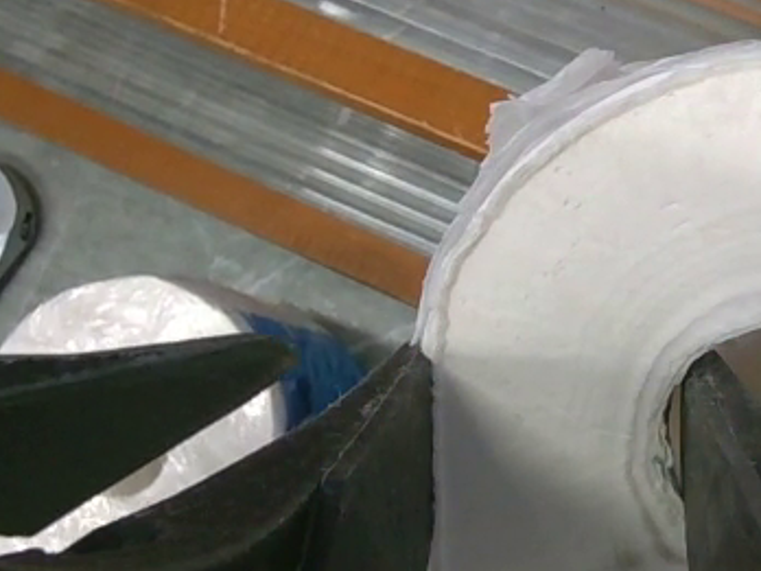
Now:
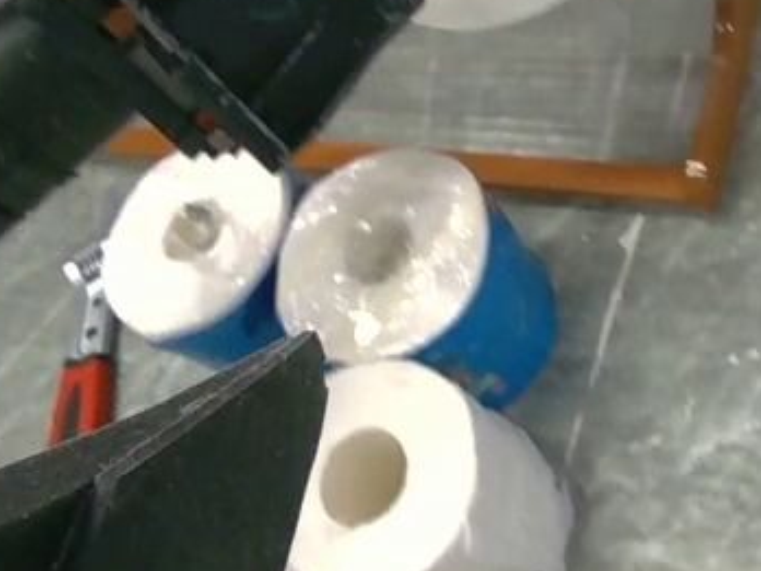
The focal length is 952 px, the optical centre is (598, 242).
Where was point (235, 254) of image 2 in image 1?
hidden
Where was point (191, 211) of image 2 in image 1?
hidden
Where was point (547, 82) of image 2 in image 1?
hidden
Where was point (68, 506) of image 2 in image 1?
on the gripper
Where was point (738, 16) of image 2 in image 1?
out of view
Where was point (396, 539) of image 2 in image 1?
out of view
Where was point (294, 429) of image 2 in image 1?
on the gripper
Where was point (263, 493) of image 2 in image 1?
on the gripper
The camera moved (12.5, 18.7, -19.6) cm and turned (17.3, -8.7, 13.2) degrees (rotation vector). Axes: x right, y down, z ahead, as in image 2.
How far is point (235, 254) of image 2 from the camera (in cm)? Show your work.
Match in image 1: hidden, so can't triangulate
Depth by eye ~ 46.1 cm
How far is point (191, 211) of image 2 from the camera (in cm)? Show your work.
Match in image 1: hidden, so can't triangulate
Depth by eye ~ 48.0 cm
